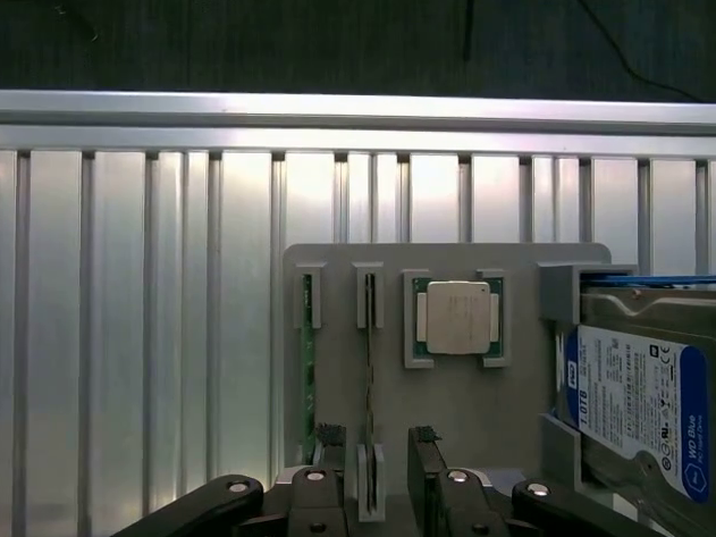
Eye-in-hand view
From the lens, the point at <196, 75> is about 1127 mm away.
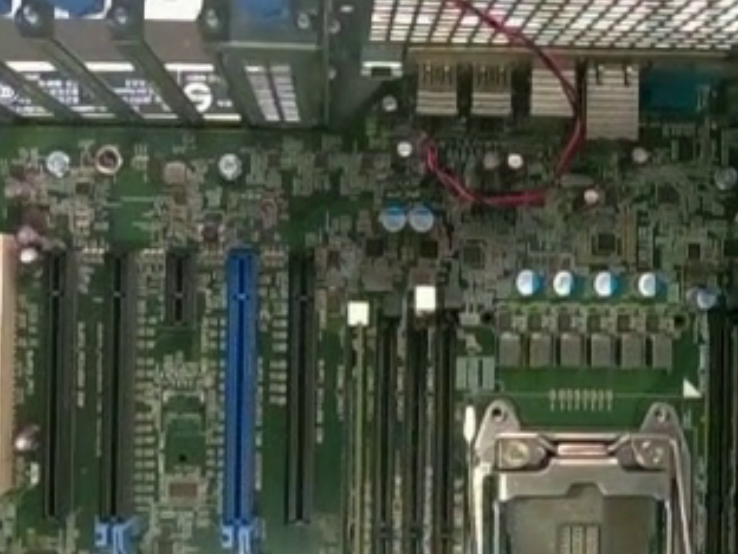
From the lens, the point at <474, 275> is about 324 mm away.
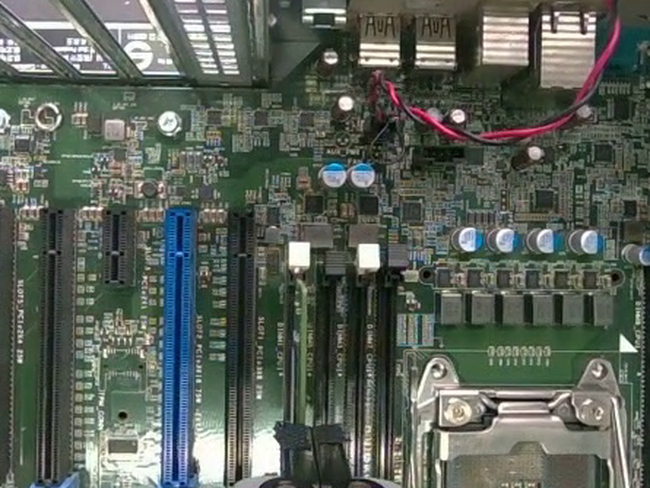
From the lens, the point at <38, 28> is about 143 mm away.
